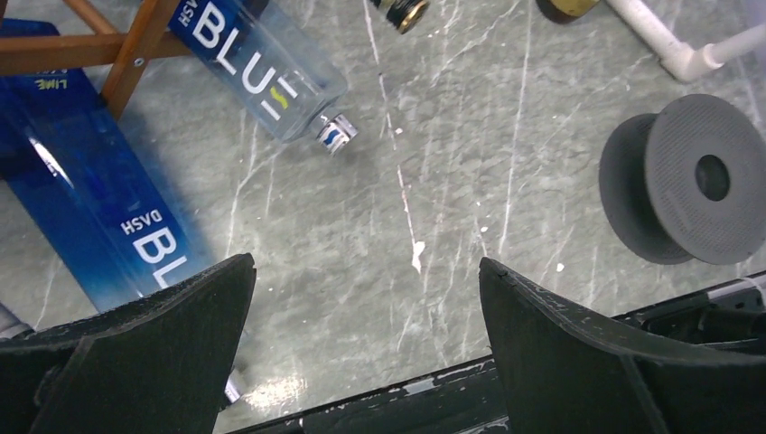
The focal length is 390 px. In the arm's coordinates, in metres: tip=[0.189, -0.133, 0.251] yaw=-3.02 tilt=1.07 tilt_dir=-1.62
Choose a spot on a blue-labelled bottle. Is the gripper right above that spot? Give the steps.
Blue-labelled bottle: pixel (259, 53)
Going straight down, the gripper lands at: (304, 273)
Gap right in the picture ≈ -0.049 m
Gap up in the picture ≈ 0.159 m
Picture right, in the arm's axes = (cos(yaw), sin(yaw)) = (cos(-3.02), sin(-3.02)) = (-0.993, -0.121)
Picture up, in the arm's axes = (-sin(yaw), cos(yaw)) = (0.121, -0.993)
Move = gap right × picture right + gap up × picture up = -0.049 × (-0.993, -0.121) + 0.159 × (0.121, -0.993) = (0.068, -0.152) m
Target = tip + move = (0.189, -0.133) + (0.068, -0.152) = (0.257, -0.285) m
Length of the move = √(0.068² + (-0.152)²) = 0.167 m
Lined up (within 0.02 m)? 0.167 ≥ 0.02, so no
